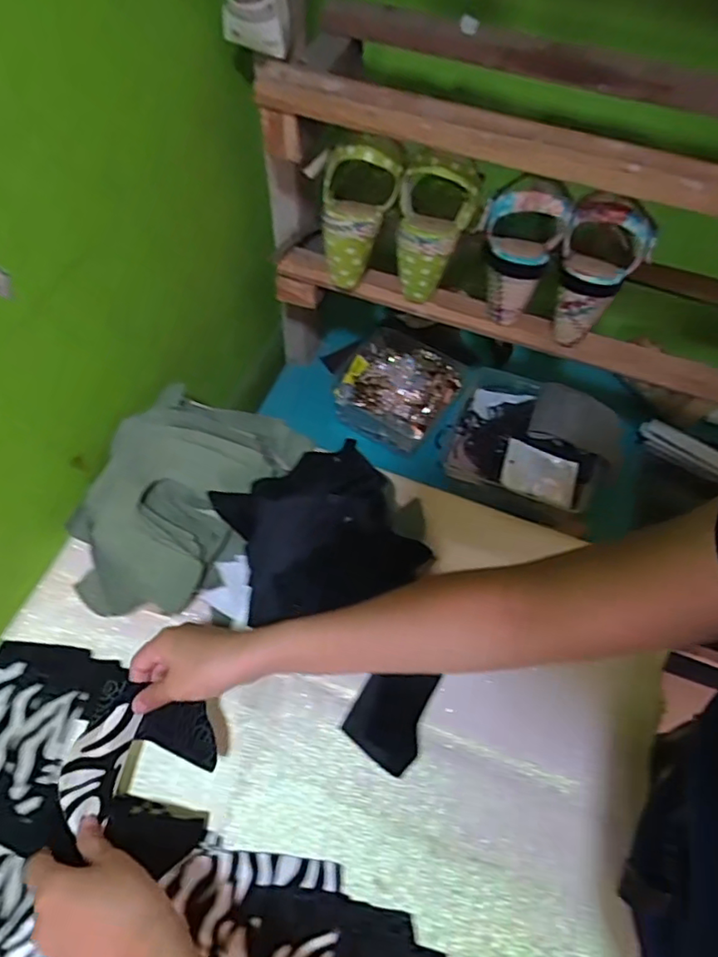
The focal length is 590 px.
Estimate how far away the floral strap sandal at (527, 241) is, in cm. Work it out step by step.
Opposite edges: (560, 182), (491, 320)
True size ≈ 15.9 cm
Size in the image = √((560 − 491)² + (320 − 182)²) = 154 px
Depth = focal length × true size / size in the image = 590 × 15.9 / 154 = 60.9 cm
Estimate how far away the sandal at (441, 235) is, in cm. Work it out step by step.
Opposite edges: (448, 154), (417, 303)
True size ≈ 15.7 cm
Size in the image = √((448 − 417)² + (303 − 154)²) = 152 px
Depth = focal length × true size / size in the image = 590 × 15.7 / 152 = 60.9 cm
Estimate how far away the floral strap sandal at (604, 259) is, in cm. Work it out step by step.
Opposite edges: (621, 195), (569, 347)
True size ≈ 15.9 cm
Size in the image = √((621 − 569)² + (347 − 195)²) = 161 px
Depth = focal length × true size / size in the image = 590 × 15.9 / 161 = 58.3 cm
